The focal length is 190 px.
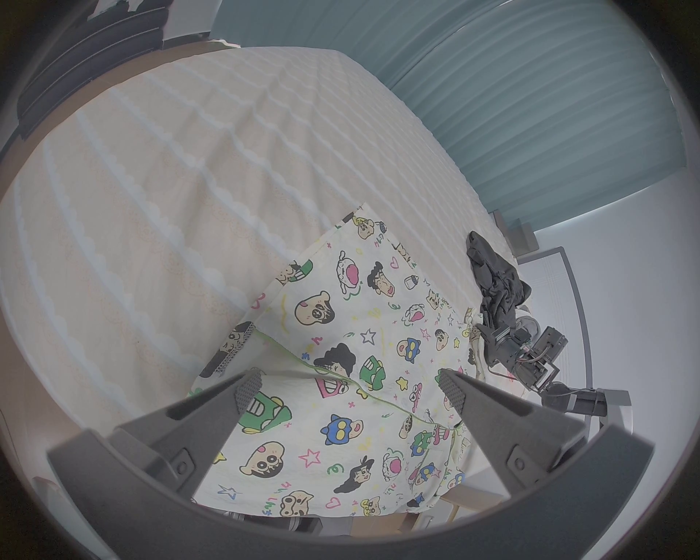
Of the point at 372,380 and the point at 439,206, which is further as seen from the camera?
the point at 439,206

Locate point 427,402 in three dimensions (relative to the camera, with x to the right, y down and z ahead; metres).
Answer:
(0.137, 0.215, 0.280)

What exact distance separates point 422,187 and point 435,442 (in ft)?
2.002

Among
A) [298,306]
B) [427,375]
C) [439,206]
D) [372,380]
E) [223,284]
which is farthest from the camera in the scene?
[439,206]

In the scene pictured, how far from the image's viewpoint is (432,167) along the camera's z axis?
0.617 meters

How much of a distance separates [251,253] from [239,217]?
1.78 inches

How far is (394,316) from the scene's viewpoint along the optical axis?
27.8cm

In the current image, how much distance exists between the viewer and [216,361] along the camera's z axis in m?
0.138

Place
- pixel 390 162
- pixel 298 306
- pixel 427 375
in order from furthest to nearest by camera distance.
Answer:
pixel 390 162 > pixel 427 375 > pixel 298 306

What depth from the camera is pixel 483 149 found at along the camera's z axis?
3.219 feet

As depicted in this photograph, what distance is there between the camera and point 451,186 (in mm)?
695

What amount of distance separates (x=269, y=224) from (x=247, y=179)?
68 millimetres

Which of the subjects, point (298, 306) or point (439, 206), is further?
point (439, 206)

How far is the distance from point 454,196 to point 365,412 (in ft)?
2.606

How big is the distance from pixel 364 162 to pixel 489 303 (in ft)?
1.867

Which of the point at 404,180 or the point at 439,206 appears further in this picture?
the point at 439,206

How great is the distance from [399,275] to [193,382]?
1.008 feet

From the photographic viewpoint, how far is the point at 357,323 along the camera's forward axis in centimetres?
23.8

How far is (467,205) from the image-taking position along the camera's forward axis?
755 mm

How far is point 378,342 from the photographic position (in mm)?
248

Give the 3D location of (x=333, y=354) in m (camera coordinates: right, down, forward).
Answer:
(-0.018, 0.085, 0.204)

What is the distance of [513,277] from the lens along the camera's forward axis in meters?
0.528

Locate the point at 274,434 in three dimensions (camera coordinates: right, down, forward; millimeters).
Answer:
(-73, 151, 145)
